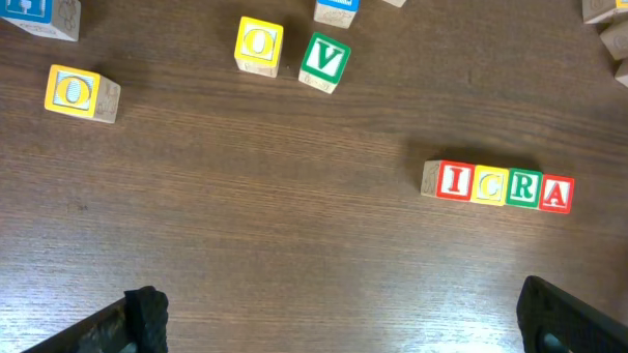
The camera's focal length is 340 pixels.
Question: How far does the camera sit from the green cube at pixel (523, 193), in millimetres? Number only.
Answer: 274

Question: how far left or right do the fingers have to go to be in line with the green cube at pixel (523, 193)
Report lengths in millimetres. Number only. Positive means right.
Answer: 158

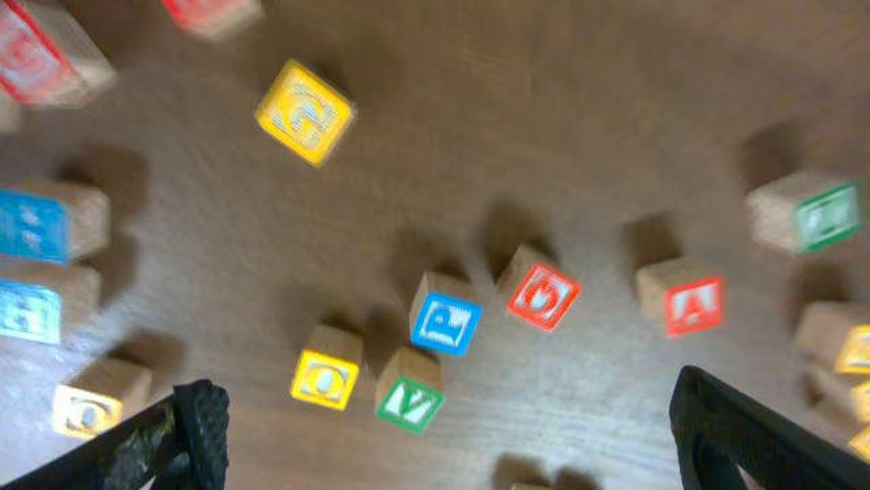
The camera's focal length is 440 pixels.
Question: How far does the camera sit from the cube at pixel (306, 113), in millimetres? Number only.
Answer: 195

Question: how far left or right do the fingers have to go to be in line with the cube at pixel (306, 113)
Report lengths in millimetres. Number only. Positive means right.
Answer: -56

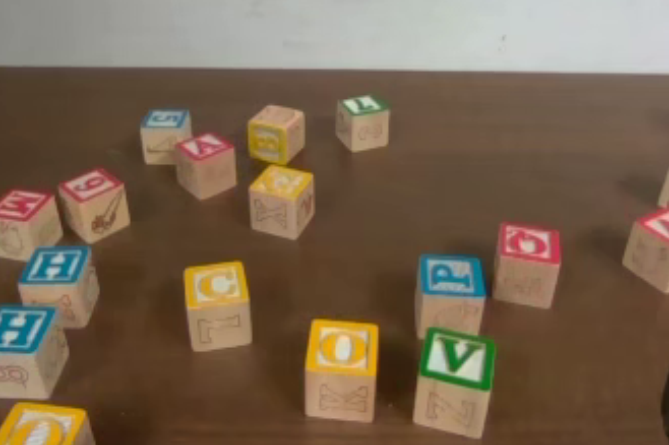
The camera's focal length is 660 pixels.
Question: How far does the camera sit from the cube at pixel (342, 342), in millimetres? Number only.
Answer: 289

Question: how far left or right do the fingers have to go to be in line with the cube at pixel (342, 342)
Report lengths in millimetres. Number only. Use signs: + is right.
Answer: 19

